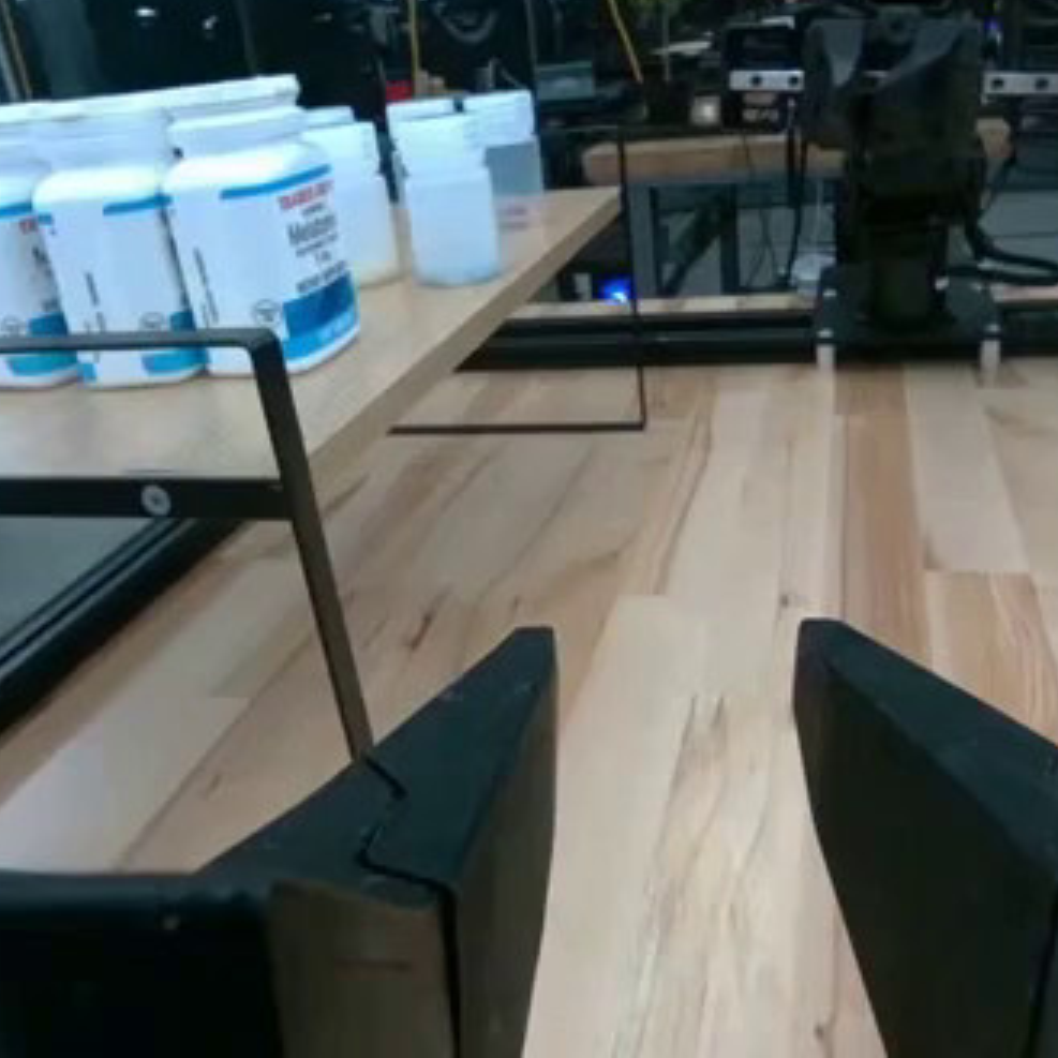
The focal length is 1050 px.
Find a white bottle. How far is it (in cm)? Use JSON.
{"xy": [249, 184], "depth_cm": 28.1}
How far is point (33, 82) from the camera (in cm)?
411.8
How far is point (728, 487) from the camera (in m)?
0.557
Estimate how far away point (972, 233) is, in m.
0.698
